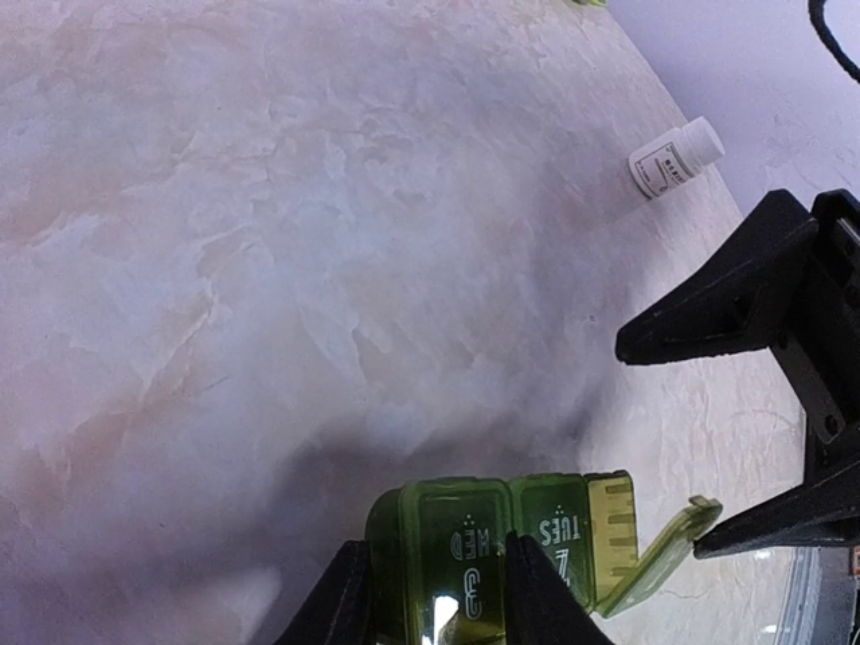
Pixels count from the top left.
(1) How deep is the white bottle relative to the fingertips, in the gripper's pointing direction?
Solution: 20.7 cm.
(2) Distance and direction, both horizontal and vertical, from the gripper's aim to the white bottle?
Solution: Right by 14.9 cm / up by 6.9 cm.
